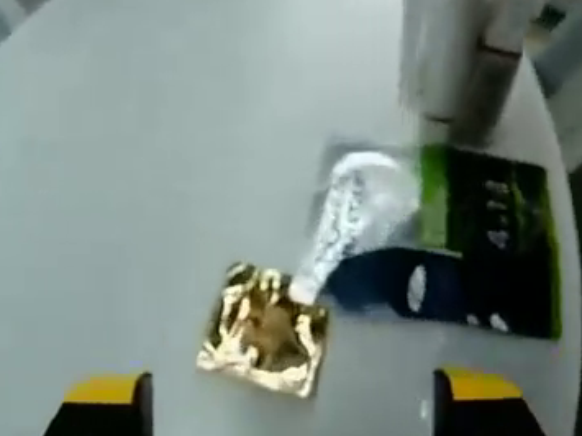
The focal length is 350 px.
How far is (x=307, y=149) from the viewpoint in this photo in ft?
0.757

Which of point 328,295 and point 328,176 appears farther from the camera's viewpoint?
point 328,176

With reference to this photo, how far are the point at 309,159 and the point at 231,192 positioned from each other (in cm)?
5.4

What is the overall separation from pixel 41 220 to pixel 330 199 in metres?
0.237

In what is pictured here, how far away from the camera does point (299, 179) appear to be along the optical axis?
21.9 cm

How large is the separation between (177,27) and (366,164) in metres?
0.313

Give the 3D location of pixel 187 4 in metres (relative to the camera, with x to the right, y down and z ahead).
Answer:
(-0.141, -0.300, 0.404)

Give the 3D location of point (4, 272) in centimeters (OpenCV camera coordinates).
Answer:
(-24.4, 4.5, 21.9)

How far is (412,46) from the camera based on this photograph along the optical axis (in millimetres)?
188

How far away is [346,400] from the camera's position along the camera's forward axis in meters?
0.150

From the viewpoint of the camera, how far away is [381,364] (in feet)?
0.515

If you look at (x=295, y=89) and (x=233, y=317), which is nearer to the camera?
(x=233, y=317)

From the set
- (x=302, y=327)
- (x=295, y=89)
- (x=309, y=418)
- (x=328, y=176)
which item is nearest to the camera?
(x=309, y=418)

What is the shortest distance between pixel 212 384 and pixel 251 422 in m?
0.029

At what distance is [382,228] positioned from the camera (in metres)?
0.191

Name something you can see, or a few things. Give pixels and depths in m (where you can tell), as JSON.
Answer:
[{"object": "white table", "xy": [100, 151], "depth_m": 0.267}, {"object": "clear bottle", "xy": [494, 53]}, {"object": "silvery clear pouch", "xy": [354, 208]}, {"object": "tall white tube", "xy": [441, 4], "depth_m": 0.128}, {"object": "crumpled gold foil sachet", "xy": [264, 331], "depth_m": 0.173}, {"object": "green-and-black flat box", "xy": [494, 233], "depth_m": 0.178}]

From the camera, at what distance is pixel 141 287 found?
197 millimetres

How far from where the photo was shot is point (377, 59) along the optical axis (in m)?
0.273
